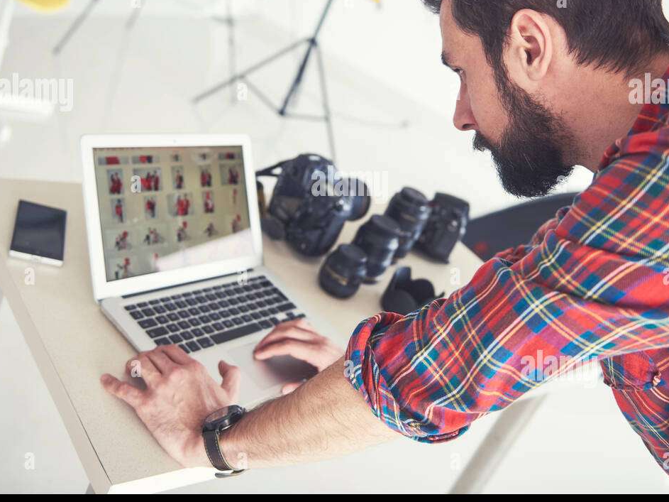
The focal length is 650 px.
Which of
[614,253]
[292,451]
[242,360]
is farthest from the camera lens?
[242,360]

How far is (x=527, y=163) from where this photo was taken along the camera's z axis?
38.8 inches

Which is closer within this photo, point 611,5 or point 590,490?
point 611,5

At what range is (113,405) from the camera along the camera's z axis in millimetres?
869

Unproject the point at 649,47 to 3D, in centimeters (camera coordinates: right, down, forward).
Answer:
(44, -28, 88)

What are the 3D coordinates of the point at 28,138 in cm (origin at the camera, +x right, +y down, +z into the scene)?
(-126, -46, 266)

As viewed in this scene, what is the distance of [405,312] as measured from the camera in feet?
3.99

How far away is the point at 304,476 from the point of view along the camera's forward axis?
69.7 inches

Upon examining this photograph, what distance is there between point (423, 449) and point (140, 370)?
131 centimetres

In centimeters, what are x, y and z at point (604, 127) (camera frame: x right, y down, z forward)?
(38, -17, 88)

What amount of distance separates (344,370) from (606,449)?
1.81 meters

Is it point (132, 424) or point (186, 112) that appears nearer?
point (132, 424)

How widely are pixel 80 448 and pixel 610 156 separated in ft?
2.35

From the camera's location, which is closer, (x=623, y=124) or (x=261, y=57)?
(x=623, y=124)

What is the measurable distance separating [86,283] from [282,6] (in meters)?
4.50

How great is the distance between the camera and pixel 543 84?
2.86 ft

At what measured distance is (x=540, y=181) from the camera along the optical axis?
102cm

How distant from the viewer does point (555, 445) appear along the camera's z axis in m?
2.19

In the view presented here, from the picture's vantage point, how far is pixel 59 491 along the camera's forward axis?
1.49 metres

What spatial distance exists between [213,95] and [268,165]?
2.60ft

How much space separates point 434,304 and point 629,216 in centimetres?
23

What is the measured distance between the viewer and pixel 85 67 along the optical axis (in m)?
3.38

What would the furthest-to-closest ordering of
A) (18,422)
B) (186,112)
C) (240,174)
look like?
(186,112) → (18,422) → (240,174)
